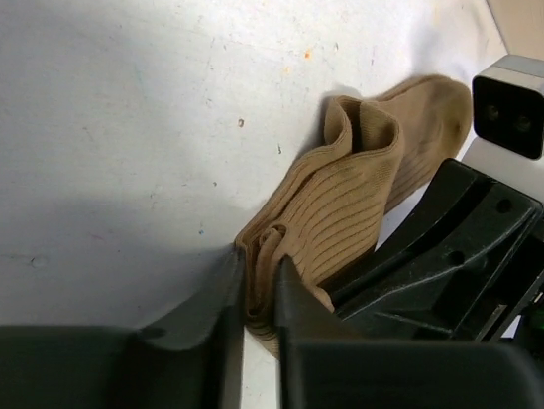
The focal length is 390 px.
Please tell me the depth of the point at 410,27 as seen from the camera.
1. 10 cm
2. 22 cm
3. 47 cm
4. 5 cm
2.
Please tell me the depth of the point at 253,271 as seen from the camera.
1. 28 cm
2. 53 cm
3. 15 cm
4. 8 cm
3.
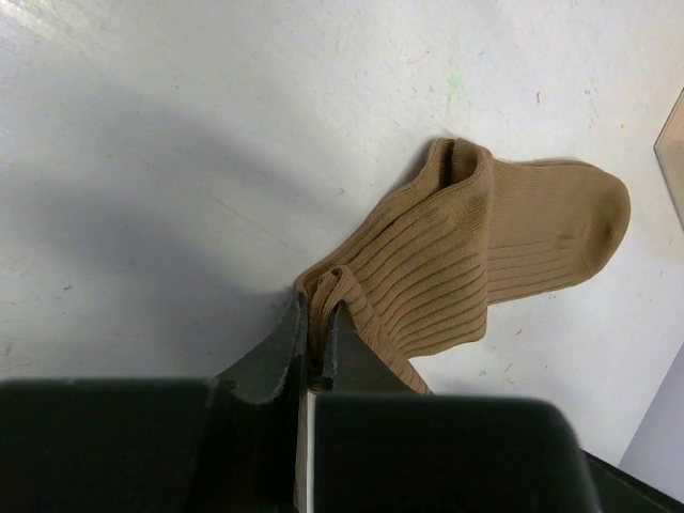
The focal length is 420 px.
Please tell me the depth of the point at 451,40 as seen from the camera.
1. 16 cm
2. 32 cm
1.
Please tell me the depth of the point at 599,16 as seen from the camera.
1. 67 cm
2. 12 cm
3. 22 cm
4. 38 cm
3.
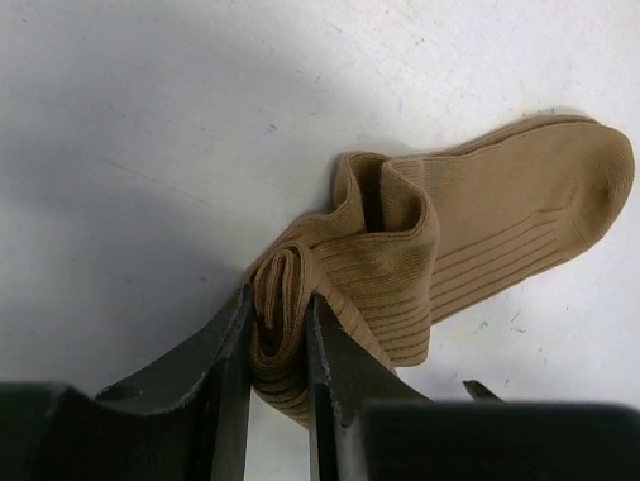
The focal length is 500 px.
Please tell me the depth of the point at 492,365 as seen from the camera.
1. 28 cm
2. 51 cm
1.
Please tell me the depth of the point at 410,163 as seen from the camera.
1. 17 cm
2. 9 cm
1.
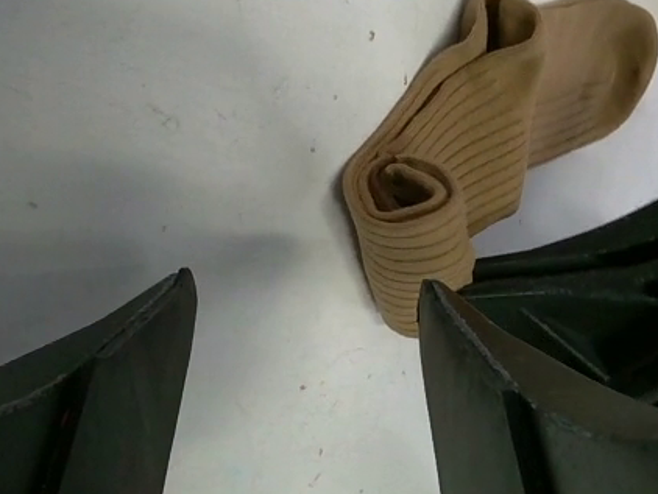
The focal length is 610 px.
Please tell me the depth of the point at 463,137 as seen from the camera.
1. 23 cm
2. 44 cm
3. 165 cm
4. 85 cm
1.
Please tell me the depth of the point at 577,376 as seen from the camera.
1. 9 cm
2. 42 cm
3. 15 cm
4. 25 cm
1.
